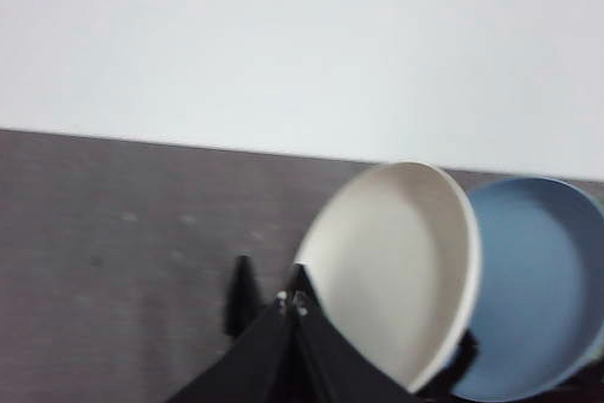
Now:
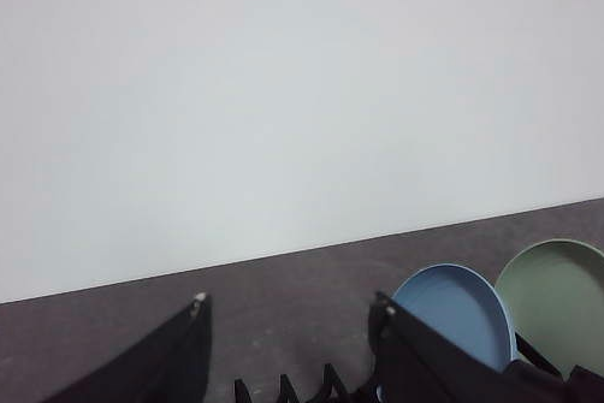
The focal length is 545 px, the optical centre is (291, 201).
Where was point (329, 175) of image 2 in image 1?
[376, 75]
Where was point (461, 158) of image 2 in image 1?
[524, 98]
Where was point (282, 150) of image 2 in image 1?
[332, 29]
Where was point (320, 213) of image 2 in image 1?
[353, 120]
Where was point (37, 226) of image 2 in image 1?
[21, 39]
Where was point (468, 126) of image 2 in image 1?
[544, 62]
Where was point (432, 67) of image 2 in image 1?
out of view
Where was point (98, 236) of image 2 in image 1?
[91, 73]
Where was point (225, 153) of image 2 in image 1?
[267, 12]
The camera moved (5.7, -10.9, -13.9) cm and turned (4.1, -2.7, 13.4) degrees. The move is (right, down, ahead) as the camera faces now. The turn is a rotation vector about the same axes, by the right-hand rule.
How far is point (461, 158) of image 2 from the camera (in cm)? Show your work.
Same point in image 1: (524, 98)
Lens distortion: small
Without the rotation = (524, 98) rotated by (-4.1, 2.7, -13.4) degrees = (525, 82)
Parallax in y = 82 - 158 = -76 px
Pixels from centre = 82 - 201 = -119 px
Depth = (focal length · move down - pixels from centre · move ahead) / parallax = (545 · (-10.9) - (-119) · (-13.9)) / (-76) = (-5940.5 - 1654.1) / (-76) = -7594.6 / (-76) = 99.9 cm
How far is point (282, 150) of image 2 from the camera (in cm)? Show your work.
Same point in image 1: (332, 29)
Lens distortion: small
Without the rotation = (332, 29) rotated by (-4.1, 2.7, -13.4) degrees = (321, 63)
Parallax in y = 63 - 150 = -87 px
Pixels from centre = 63 - 201 = -138 px
Depth = (focal length · move down - pixels from centre · move ahead) / parallax = (545 · (-10.9) - (-138) · (-13.9)) / (-87) = (-5940.5 - 1918.2) / (-87) = -7858.7 / (-87) = 90.3 cm
